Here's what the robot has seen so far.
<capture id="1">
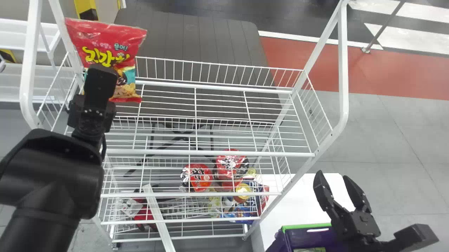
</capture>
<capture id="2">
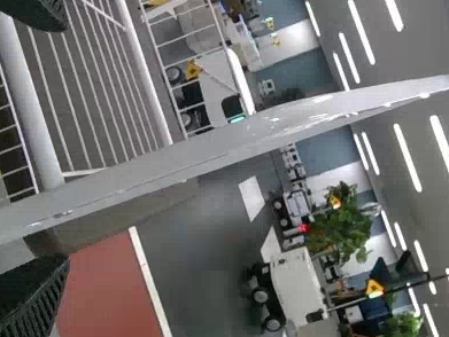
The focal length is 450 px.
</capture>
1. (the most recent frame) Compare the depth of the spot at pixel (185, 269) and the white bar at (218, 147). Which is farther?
the spot at pixel (185, 269)
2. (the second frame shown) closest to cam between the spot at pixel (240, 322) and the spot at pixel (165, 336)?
the spot at pixel (165, 336)
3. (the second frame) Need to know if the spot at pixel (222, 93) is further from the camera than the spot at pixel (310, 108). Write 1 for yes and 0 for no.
1
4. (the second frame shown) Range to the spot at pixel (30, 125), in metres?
0.3 m
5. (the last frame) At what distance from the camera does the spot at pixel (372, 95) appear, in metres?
0.3 m
